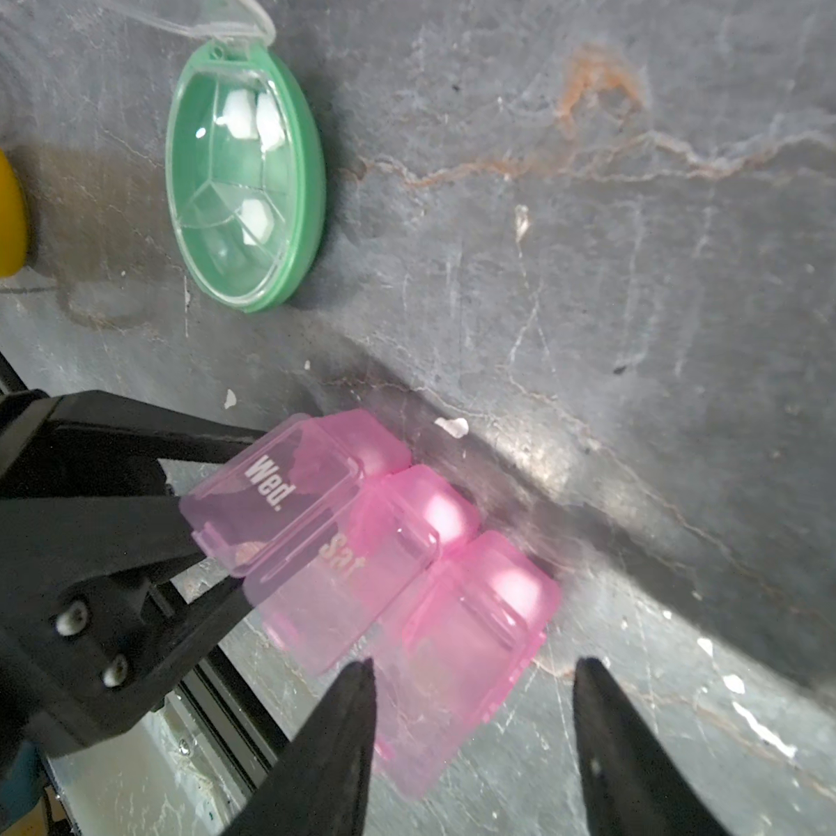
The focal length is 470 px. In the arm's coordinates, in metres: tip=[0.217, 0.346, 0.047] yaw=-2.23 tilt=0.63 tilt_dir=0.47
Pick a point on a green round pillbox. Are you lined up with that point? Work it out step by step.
Green round pillbox: pixel (244, 187)
Going straight down, the gripper lands at: (540, 608)
Error right in the picture ≈ -0.109 m
Error up in the picture ≈ 0.105 m
Picture right, in the arm's axes = (cos(yaw), sin(yaw)) = (cos(-2.23), sin(-2.23)) = (-0.612, -0.790)
Picture up, in the arm's axes = (-sin(yaw), cos(yaw)) = (0.790, -0.612)
Move = error right * picture right + error up * picture up = -0.109 * (-0.612, -0.790) + 0.105 * (0.790, -0.612) = (0.150, 0.022) m
Goal = tip + move = (0.217, 0.346) + (0.150, 0.022) = (0.367, 0.368) m
Length of the move = sqrt(0.150^2 + 0.022^2) = 0.152 m
Lined up (within 0.02 m)? 0.152 >= 0.02, so no
